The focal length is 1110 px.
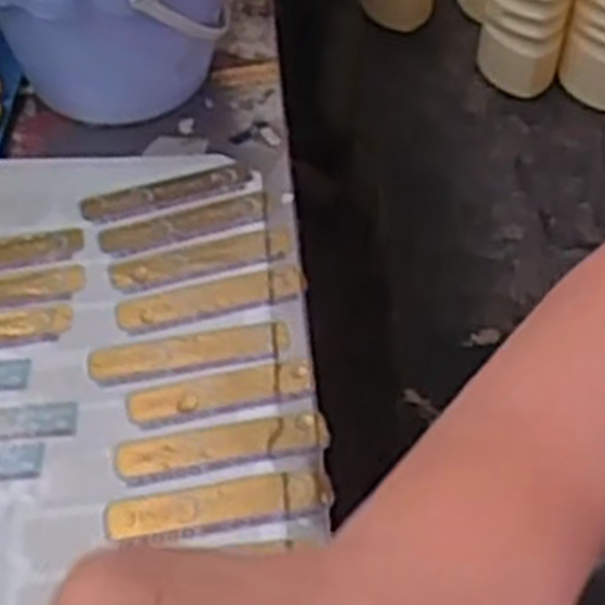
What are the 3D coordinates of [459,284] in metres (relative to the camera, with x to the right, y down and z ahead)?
(0.126, -0.015, 0.894)

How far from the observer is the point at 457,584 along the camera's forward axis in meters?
0.26

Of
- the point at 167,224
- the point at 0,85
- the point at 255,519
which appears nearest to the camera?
the point at 255,519

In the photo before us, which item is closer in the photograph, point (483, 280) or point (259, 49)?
point (259, 49)

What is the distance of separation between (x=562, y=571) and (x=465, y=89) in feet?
2.81

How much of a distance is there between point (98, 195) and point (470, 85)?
0.59 meters

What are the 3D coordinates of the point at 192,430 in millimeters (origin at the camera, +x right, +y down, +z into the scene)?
(-49, 56, 495)

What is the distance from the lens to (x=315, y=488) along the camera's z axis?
1.554ft

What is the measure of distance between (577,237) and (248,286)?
47.6cm

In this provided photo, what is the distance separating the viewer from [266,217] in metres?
0.59

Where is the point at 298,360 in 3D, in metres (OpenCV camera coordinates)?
(-0.002, 0.027, 0.521)

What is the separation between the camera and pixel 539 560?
0.28 meters

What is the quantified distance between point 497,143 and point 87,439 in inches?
25.01

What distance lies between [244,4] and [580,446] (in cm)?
49.6

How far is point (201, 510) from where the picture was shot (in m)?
0.47

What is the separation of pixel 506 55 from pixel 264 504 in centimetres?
70.4

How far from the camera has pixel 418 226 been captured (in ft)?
3.08

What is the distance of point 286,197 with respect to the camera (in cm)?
59.3

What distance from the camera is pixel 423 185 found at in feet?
3.29

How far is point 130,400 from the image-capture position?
509 mm

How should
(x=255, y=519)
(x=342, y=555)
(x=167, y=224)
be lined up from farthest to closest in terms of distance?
1. (x=167, y=224)
2. (x=255, y=519)
3. (x=342, y=555)

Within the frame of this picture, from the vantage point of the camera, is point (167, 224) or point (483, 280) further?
point (483, 280)
